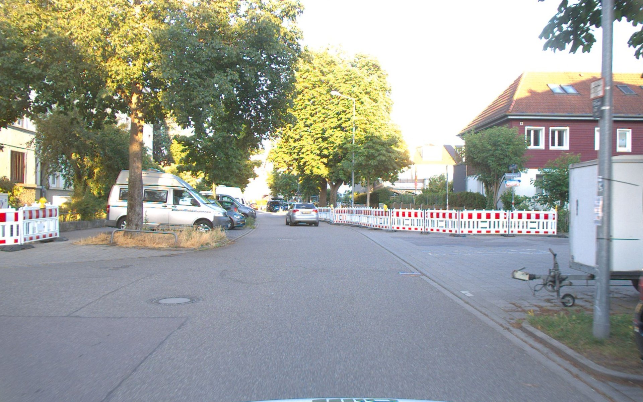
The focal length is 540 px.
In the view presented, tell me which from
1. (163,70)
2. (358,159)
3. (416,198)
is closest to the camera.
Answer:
(163,70)

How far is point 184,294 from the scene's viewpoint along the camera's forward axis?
339 inches

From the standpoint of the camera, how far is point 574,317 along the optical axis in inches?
263

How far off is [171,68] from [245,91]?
4.49m

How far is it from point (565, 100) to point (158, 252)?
83.0 ft

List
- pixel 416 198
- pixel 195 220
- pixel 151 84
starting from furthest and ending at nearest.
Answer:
1. pixel 416 198
2. pixel 195 220
3. pixel 151 84

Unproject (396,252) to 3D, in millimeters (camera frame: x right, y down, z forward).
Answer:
(2138, 1606, 16637)

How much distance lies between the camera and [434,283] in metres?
10.5

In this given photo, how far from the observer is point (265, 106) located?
21.1 m

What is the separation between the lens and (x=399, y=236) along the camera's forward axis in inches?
954

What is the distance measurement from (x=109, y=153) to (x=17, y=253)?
1435cm

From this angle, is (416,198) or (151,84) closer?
(151,84)

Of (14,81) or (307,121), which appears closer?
(14,81)

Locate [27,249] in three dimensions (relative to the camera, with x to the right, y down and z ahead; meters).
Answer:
(-8.46, 1.39, 15.32)

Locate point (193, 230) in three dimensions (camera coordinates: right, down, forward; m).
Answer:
(-4.49, 1.06, 18.21)

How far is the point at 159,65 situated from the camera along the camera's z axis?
1420cm

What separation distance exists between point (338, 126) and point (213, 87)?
34.3 metres

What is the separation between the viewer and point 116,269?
40.4ft

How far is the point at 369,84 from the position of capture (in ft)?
162

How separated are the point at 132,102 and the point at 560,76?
27.1 meters

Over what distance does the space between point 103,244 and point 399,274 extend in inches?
399

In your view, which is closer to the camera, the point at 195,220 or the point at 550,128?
the point at 195,220

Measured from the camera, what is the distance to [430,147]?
228ft
